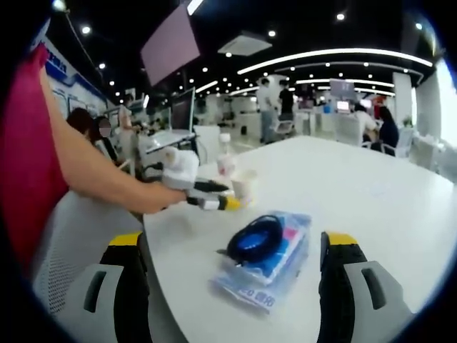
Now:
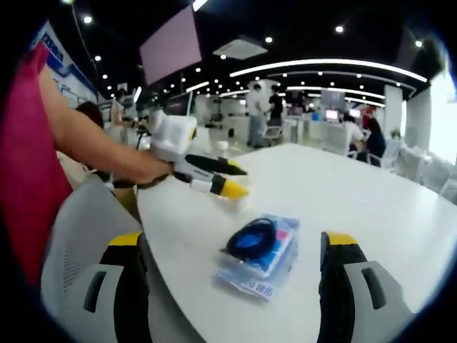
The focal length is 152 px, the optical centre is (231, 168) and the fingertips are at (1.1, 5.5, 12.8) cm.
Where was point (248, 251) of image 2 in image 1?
[249, 252]
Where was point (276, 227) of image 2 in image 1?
[283, 224]
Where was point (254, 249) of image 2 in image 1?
[256, 250]
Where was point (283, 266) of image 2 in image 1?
[290, 270]
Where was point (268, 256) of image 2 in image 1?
[272, 258]
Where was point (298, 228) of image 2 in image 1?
[309, 225]
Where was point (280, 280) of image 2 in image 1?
[285, 287]
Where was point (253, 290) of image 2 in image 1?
[251, 299]
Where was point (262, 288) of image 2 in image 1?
[262, 297]
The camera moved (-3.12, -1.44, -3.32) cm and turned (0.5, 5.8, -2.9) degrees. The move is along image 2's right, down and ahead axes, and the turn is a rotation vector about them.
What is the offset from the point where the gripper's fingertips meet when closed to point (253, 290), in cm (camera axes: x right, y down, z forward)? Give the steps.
Match in image 1: (251, 299)
Lens distortion: too large to triangulate
Estimated depth ≈ 18.2 cm
Right of the camera ≈ 3.4 cm
Down from the camera ≈ 19.3 cm
Offset = (right, down, depth) - fingertips = (3.4, 19.3, 18.2) - (1.1, 5.5, 12.8) = (2.3, 13.8, 5.4) cm
Between the fingers? no
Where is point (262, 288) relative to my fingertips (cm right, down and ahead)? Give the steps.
Match in image 1: (262, 297)
Lens distortion: too large to triangulate
Estimated depth ≈ 18.5 cm
Right of the camera ≈ 5.0 cm
Down from the camera ≈ 19.2 cm
Offset = (right, down, depth) - fingertips = (5.0, 19.2, 18.5) - (1.1, 5.5, 12.8) = (3.9, 13.7, 5.7) cm
Between the fingers? no
